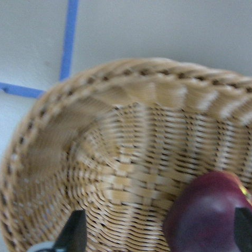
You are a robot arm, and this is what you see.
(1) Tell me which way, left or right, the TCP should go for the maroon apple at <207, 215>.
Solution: right
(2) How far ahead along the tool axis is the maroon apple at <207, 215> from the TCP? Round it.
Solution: ~0.04 meters
